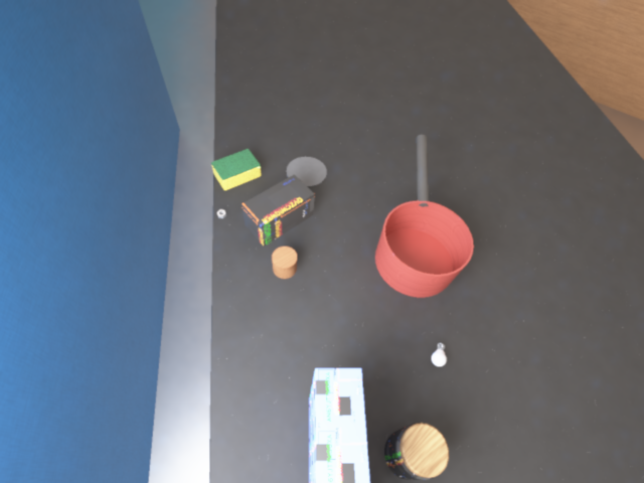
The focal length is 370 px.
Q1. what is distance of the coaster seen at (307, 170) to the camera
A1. Around 88.7 cm.

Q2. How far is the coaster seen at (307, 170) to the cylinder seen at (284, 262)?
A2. I'd say 28.4 cm.

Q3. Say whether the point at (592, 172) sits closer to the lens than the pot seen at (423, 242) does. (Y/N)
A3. N.

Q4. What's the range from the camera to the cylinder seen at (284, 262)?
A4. Looks like 70.0 cm.

